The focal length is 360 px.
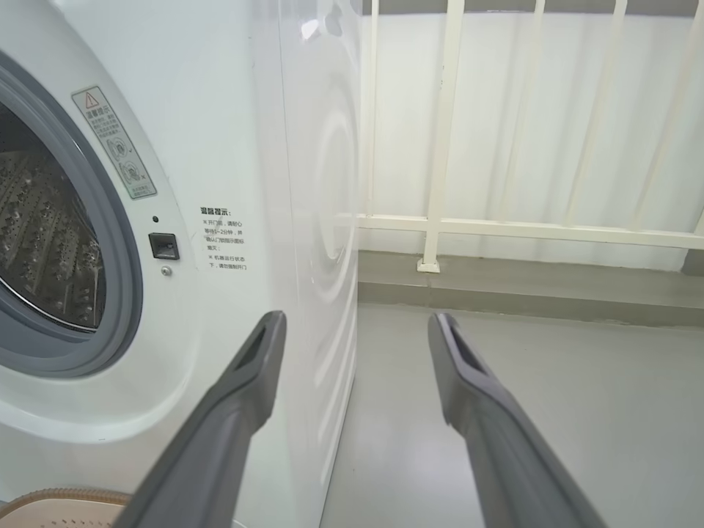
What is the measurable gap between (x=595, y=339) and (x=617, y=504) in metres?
0.525

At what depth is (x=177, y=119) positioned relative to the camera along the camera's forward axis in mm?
220

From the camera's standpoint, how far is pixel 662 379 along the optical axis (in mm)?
812

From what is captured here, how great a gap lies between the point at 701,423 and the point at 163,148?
1012 mm

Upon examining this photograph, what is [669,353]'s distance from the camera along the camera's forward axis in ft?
2.941

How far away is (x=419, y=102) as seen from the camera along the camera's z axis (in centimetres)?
101.5

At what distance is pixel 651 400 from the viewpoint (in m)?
0.749

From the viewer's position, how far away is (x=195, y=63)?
20.5cm

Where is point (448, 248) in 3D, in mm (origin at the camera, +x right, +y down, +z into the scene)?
(339, -53, 1272)

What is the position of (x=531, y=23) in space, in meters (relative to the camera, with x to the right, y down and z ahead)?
(0.468, -0.628, 0.921)

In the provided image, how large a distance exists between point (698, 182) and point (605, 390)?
2.436 feet

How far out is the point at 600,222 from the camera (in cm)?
112.4

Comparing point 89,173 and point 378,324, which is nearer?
point 89,173

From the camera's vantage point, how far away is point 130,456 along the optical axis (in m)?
0.373

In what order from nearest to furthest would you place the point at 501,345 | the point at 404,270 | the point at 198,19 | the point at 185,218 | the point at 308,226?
the point at 198,19 → the point at 185,218 → the point at 308,226 → the point at 501,345 → the point at 404,270

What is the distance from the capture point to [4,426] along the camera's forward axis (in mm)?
398

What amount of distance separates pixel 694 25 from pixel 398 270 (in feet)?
3.309

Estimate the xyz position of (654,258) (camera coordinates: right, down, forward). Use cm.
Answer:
(101.3, -1.8, 119.3)

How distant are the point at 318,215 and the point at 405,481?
0.476 meters

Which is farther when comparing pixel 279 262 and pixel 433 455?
pixel 433 455

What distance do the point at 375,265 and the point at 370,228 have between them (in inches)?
5.07

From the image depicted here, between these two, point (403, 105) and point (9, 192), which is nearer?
point (9, 192)

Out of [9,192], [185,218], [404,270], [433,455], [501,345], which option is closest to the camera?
[185,218]
